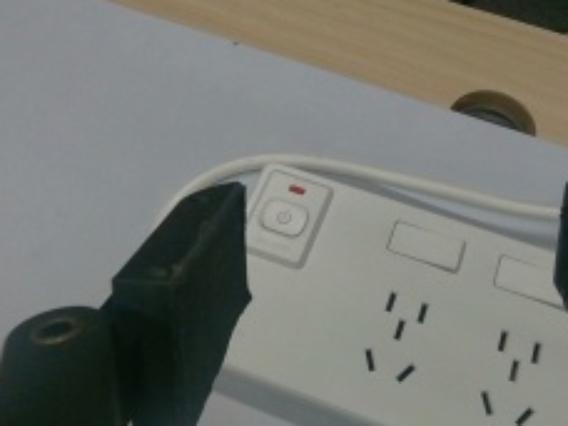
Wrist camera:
The camera is separated from the glossy white rectangular power strip seen at (449, 347) by 196 mm.
The camera is separated from the spot at (250, 150) by 271 mm.
The camera is separated from the spot at (541, 352) by 191 mm.
